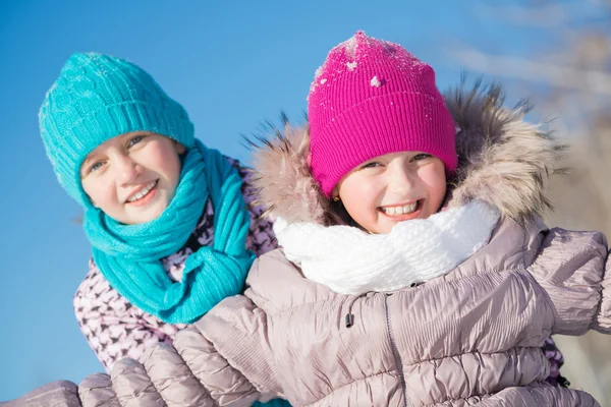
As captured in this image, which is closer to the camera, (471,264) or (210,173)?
(471,264)

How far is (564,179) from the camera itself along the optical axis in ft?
24.5

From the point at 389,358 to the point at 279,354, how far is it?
340 mm

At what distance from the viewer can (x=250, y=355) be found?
2234 mm

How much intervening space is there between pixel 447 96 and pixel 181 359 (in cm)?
126

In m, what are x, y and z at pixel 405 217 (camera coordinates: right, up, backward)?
(0.31, -0.04, -2.25)

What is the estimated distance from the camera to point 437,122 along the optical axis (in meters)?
2.28

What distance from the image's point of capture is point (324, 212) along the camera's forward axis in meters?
2.37

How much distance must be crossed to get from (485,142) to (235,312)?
97cm

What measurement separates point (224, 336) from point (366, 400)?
48 cm

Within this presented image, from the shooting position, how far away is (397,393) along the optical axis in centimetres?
207

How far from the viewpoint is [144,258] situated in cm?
267

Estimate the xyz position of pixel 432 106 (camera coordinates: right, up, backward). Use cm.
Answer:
(40, 31, -230)

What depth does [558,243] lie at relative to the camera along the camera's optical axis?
88.4 inches

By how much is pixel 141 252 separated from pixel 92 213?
0.90 ft

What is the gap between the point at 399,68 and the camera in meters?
2.33

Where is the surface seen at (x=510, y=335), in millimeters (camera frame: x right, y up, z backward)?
(584, -375, -2078)

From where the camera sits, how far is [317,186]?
2377 millimetres

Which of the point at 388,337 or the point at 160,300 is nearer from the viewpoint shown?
the point at 388,337

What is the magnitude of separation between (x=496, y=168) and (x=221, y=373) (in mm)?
1059
